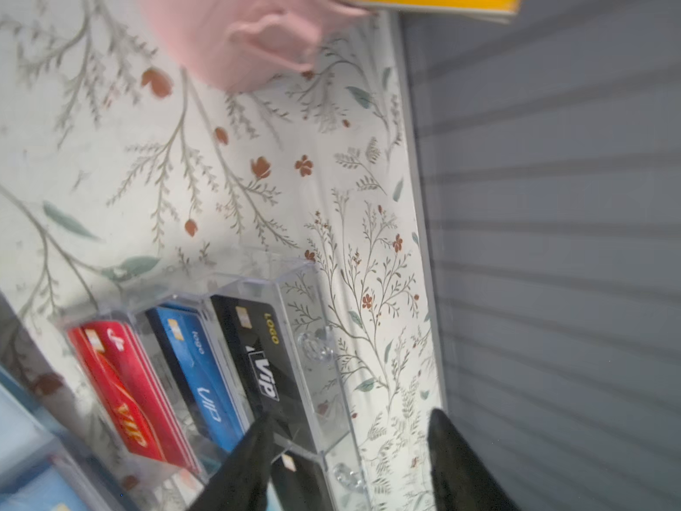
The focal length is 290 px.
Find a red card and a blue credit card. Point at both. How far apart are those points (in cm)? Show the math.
Red card: pixel (112, 356), depth: about 13.8 cm
Blue credit card: pixel (176, 322), depth: about 13.3 cm
Difference across the image: about 3.7 cm
Depth difference = 13.8 - 13.3 = 0.5 cm
Straight-line distance = sqrt(difference across the image^2 + depth difference^2) = sqrt(3.7^2 + 0.5^2) = 3.7 cm
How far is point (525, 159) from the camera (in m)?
0.301
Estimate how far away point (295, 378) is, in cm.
13.7
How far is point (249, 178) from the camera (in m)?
0.216
